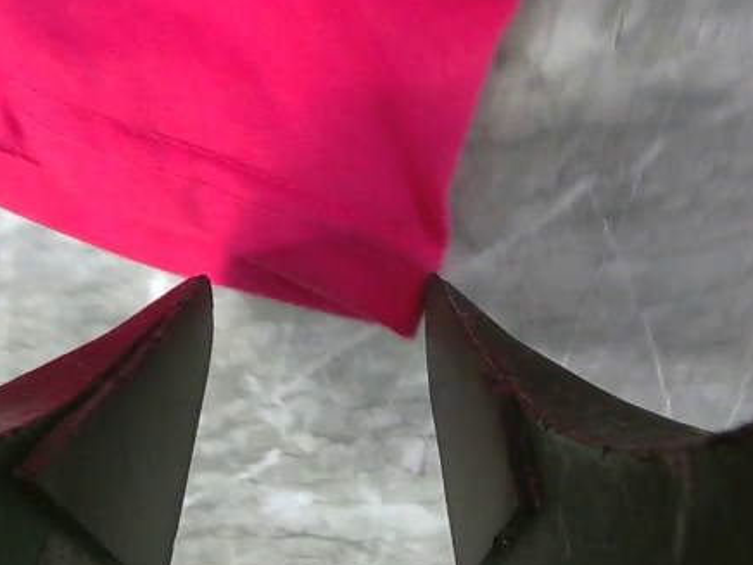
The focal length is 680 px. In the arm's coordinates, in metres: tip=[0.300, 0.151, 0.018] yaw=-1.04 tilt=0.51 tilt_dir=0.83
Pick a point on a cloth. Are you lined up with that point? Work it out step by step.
Cloth: at (370, 285)
Where the gripper would land: (322, 283)
Error right in the image ≈ 0.011 m
Error up in the image ≈ -0.001 m
Image right, in the arm's axes = (cos(yaw), sin(yaw)) = (cos(-1.04), sin(-1.04)) = (0.506, -0.862)
Image up, in the arm's axes = (-sin(yaw), cos(yaw)) = (0.862, 0.506)
Move = error right × image right + error up × image up = 0.011 × (0.506, -0.862) + (-0.001) × (0.862, 0.506) = (0.005, -0.010) m
Goal = tip + move = (0.300, 0.151) + (0.005, -0.010) = (0.305, 0.141) m
Length of the move = √(0.005² + (-0.010)²) = 0.011 m
Lined up (within 0.02 m)? 0.011 < 0.02, so yes
